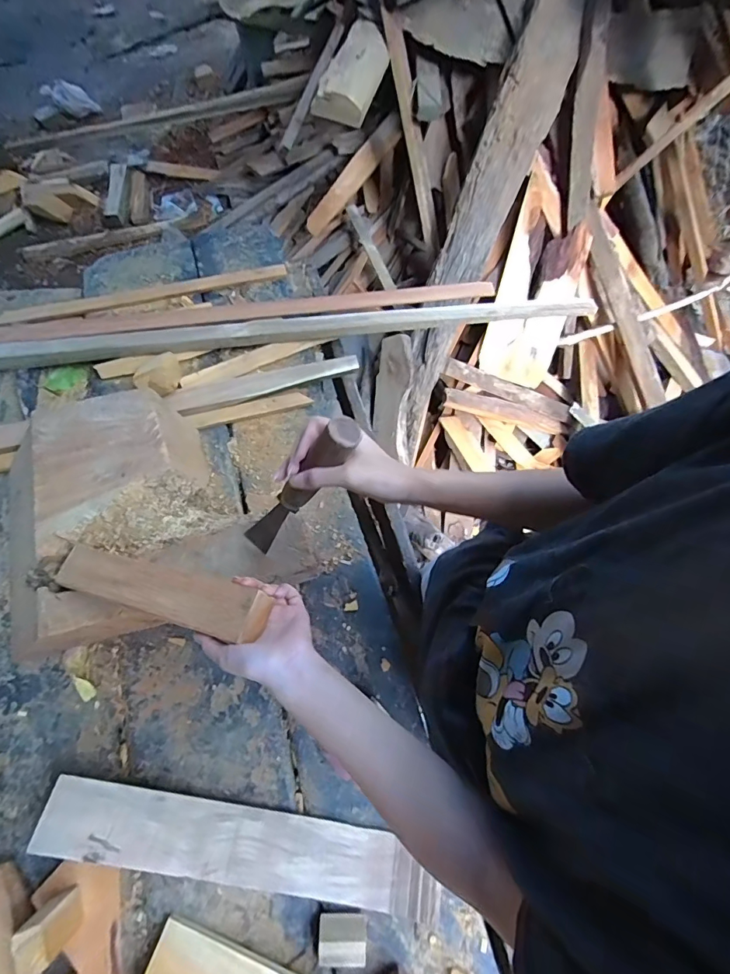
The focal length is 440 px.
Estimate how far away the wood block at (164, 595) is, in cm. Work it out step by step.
Endpoints: (63, 561), (267, 623)
Physical size ≈ 23.2 cm
Size in the image = √((267 − 63)² + (623 − 561)²) = 213 px
Distance from the camera = focal length × physical size / size in the image = 440 × 23.2 / 213 = 47.9 cm
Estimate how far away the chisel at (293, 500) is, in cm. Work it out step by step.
Endpoints: (354, 420), (256, 548)
Physical size ≈ 17.2 cm
Size in the image = √((354 − 256)² + (548 − 420)²) = 161 px
Distance from the camera = focal length × physical size / size in the image = 440 × 17.2 / 161 = 47.0 cm
